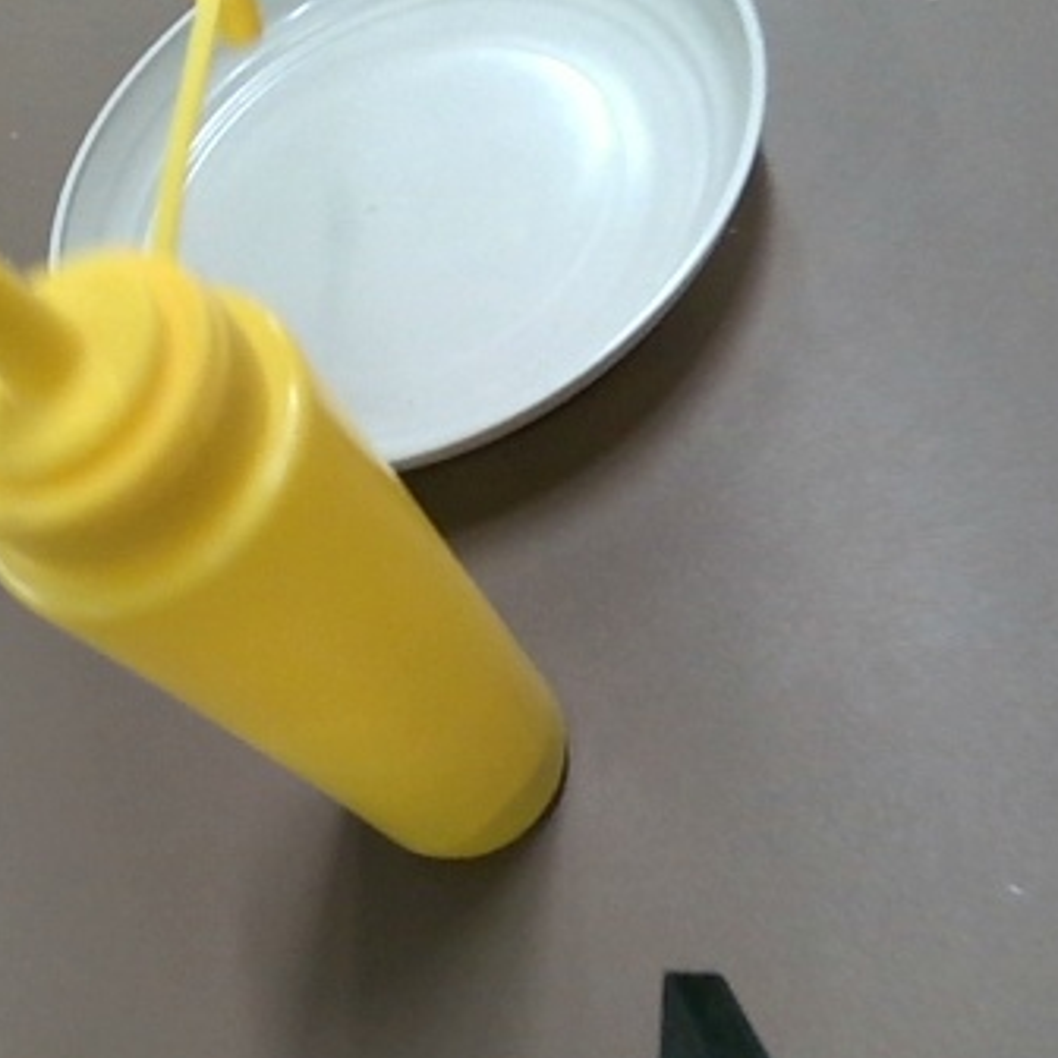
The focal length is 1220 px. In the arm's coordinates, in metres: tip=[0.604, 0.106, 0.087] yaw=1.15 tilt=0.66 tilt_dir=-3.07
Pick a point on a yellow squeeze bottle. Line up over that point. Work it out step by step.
Yellow squeeze bottle: pixel (146, 455)
Spot straight below the gripper: (497, 1043)
Gap right in the image: about 0.007 m (measured in the arm's xy plane; from this camera angle, the point appears left of the landing spot)
Gap up in the image: about 0.049 m
Image right, in the arm's axes = (cos(yaw), sin(yaw)) = (cos(1.15), sin(1.15)) = (0.408, 0.913)
Image up, in the arm's axes = (-sin(yaw), cos(yaw)) = (-0.913, 0.408)
Move = gap right * image right + gap up * image up = 0.007 * (0.408, 0.913) + 0.049 * (-0.913, 0.408) = (-0.042, 0.026) m
New position = tip + move = (0.604, 0.106) + (-0.042, 0.026) = (0.562, 0.132) m
Length of the move = sqrt((-0.042)^2 + 0.026^2) = 0.049 m
Already lined up (within 0.02 m)? 0.049 >= 0.02, so no
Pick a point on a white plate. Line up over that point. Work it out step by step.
White plate: pixel (473, 159)
Spot straight below the gripper: (497, 1043)
Gap right in the image: about 0.006 m
Gap up in the image: about 0.226 m
Image right, in the arm's axes = (cos(yaw), sin(yaw)) = (cos(1.15), sin(1.15)) = (0.408, 0.913)
Image up, in the arm's axes = (-sin(yaw), cos(yaw)) = (-0.913, 0.408)
Move = gap right * image right + gap up * image up = 0.006 * (0.408, 0.913) + 0.226 * (-0.913, 0.408) = (-0.204, 0.098) m
New position = tip + move = (0.604, 0.106) + (-0.204, 0.098) = (0.400, 0.204) m
Length of the move = sqrt((-0.204)^2 + 0.098^2) = 0.226 m
Already lined up (within 0.02 m)? 0.226 >= 0.02, so no
